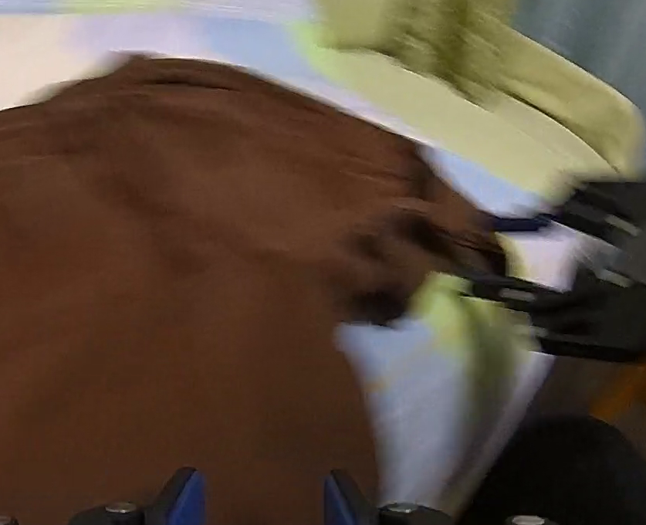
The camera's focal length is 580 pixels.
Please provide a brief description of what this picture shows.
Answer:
A brown garment is spread over a pastel-coloured surface while a black gripper at the right holds or touches part of it, with further gripper tips visible along the bottom edge.
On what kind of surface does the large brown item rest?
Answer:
A multicoloured pastel sheet or cover
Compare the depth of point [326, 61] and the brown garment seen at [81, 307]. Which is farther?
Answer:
Point [326, 61] is the farther one.
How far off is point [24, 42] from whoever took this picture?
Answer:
48.5 cm.
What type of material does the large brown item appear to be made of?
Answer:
Soft fabric
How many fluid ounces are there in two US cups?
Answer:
16 US fluid ounces
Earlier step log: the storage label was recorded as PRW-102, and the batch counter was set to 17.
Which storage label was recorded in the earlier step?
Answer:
The recorded storage label was PRW-102.
